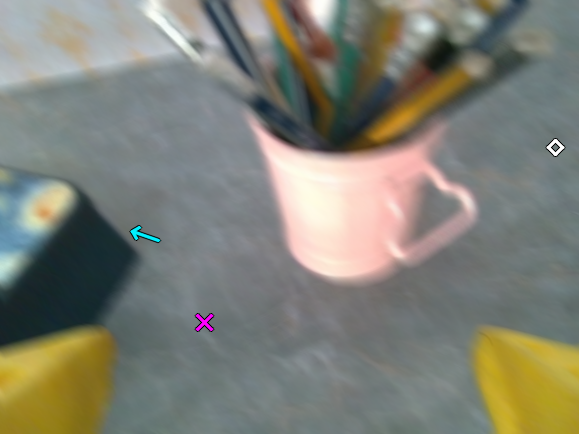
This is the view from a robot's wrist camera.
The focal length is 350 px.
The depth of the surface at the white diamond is 11 inches.
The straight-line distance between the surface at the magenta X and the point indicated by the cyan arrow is 4 inches.
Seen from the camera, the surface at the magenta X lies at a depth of 9 inches.
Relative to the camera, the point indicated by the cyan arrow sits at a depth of 11 inches.
